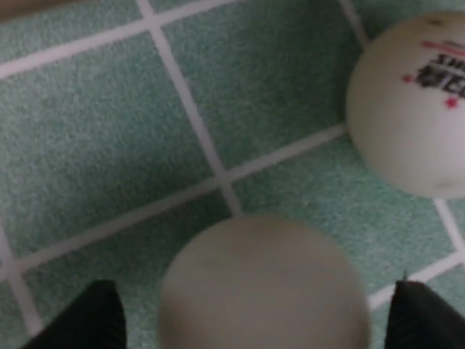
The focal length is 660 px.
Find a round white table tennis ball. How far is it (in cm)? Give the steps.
Position in the image: (263, 318)
Opposite edges: (158, 317), (369, 317)
Size in the image = 369 − 158 = 211 px
Real size ≈ 3.6 cm
Depth = focal length × real size ÷ size in the image = 660 × 3.6 ÷ 211 = 11.3 cm
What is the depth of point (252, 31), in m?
0.16
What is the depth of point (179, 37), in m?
0.16
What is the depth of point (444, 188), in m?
0.14
